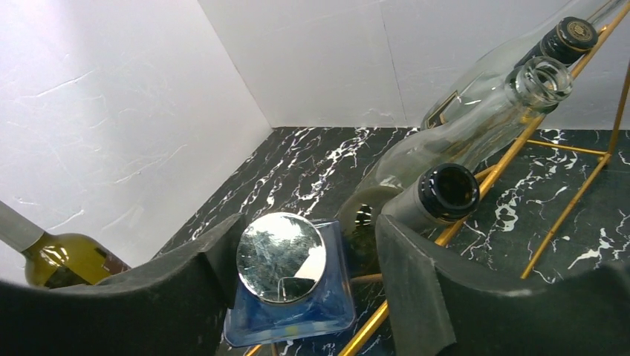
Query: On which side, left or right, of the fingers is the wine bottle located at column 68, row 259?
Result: Left.
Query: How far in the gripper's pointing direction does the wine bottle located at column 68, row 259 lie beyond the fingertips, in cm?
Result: 7.9 cm.
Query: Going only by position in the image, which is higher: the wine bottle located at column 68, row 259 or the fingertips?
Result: The fingertips.
